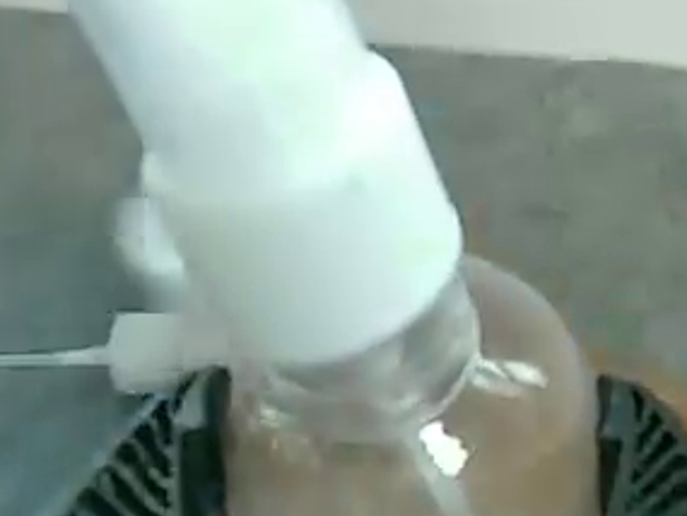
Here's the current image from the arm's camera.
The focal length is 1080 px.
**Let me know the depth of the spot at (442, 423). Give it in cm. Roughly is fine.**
Depth: 12 cm.

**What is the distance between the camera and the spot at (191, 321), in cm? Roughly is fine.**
It's roughly 31 cm from the lens.

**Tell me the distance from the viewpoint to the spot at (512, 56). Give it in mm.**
About 373 mm.

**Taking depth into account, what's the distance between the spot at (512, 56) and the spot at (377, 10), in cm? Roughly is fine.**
It comes to 5 cm.

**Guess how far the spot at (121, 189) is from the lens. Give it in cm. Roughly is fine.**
37 cm, roughly.

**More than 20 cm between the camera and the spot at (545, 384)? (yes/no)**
No.

